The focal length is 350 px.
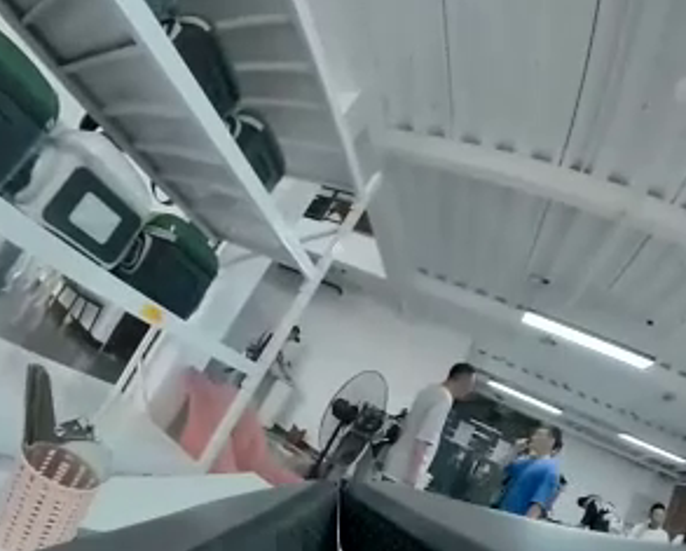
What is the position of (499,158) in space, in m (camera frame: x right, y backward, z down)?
(1.083, -2.313, -0.824)

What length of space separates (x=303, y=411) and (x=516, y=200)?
426.7 centimetres

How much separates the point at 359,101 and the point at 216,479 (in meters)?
2.239

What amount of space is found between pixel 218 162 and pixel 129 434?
99.4cm

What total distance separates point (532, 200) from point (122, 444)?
116.05 inches

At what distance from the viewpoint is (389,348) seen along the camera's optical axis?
535.4cm

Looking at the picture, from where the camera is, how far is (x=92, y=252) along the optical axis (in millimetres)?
787

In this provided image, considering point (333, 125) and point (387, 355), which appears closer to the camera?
point (333, 125)

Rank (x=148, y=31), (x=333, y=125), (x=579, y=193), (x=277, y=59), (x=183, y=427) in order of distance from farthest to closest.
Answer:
(x=579, y=193) > (x=183, y=427) > (x=333, y=125) > (x=277, y=59) > (x=148, y=31)

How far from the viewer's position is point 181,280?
1055mm

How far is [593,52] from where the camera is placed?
145.2 cm

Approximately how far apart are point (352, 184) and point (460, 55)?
116.6cm

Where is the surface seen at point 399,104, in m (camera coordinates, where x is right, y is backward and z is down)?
(0.410, -2.479, -1.258)

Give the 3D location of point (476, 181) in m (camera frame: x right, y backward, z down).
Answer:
(1.070, -2.741, -0.765)

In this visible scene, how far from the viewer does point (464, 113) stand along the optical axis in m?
2.263

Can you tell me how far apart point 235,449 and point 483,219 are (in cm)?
273.9

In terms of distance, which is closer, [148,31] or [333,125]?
[148,31]

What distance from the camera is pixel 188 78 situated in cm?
70.3

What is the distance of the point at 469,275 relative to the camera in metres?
4.061

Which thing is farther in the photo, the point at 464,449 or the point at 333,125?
the point at 464,449

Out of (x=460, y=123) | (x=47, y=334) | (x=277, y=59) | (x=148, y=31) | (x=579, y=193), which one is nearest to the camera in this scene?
(x=148, y=31)

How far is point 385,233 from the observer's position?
376.1cm

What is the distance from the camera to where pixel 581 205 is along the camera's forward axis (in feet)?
6.761
